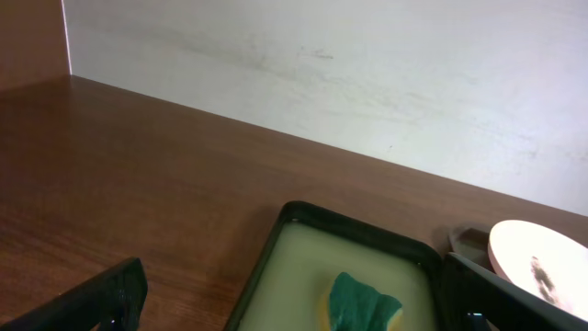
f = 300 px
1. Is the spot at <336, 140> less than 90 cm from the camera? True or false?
True.
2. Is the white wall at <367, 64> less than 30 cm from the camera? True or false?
False.
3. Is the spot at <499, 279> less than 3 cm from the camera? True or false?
False.
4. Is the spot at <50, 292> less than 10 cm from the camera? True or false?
False.
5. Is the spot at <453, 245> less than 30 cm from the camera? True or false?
False.
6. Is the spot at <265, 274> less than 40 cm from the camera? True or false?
True.
